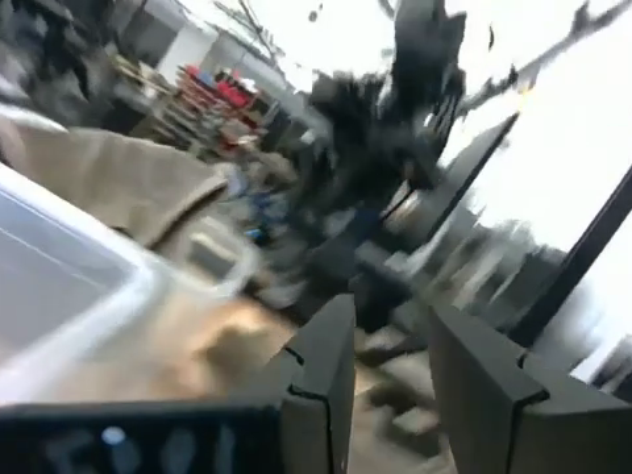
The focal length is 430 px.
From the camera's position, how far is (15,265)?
0.330 meters

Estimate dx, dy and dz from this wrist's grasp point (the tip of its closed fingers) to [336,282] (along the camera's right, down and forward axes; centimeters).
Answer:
(1.8, 6.3, 67.4)

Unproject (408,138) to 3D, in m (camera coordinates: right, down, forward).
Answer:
(0.082, -0.086, 0.370)

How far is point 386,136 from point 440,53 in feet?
0.282

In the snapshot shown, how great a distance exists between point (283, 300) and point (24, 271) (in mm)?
512

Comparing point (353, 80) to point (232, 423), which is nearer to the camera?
point (232, 423)

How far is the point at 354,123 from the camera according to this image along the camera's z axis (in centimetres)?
39.0

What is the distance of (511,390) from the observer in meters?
0.061

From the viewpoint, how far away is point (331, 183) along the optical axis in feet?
1.306

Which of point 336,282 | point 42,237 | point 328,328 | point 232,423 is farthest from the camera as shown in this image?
point 336,282

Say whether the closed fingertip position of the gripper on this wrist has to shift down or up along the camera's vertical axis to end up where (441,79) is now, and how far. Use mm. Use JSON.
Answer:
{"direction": "up", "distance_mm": 166}

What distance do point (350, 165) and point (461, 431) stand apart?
330 millimetres

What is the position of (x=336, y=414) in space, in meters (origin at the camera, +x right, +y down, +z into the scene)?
(0.003, 0.028, 0.067)

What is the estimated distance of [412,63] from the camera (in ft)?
1.244

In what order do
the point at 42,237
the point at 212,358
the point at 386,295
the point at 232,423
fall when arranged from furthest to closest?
the point at 386,295, the point at 212,358, the point at 42,237, the point at 232,423

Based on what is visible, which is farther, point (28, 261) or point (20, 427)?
point (28, 261)

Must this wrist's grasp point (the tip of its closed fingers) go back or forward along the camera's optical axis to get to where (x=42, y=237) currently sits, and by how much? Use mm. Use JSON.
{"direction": "forward", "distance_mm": 215}

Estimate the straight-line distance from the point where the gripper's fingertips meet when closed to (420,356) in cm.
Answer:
92.0

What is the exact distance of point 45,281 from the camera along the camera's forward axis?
33.4 centimetres

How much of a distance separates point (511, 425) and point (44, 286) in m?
0.360

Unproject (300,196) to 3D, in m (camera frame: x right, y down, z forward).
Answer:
(-0.013, -0.038, 0.408)

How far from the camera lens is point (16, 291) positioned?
1.108 ft

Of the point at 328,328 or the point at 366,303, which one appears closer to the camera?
the point at 328,328

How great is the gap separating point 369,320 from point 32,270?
3.442ft

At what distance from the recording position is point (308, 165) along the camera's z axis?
40.9 centimetres

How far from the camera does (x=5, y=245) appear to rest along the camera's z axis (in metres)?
0.324

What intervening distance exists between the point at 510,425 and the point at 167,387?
0.422m
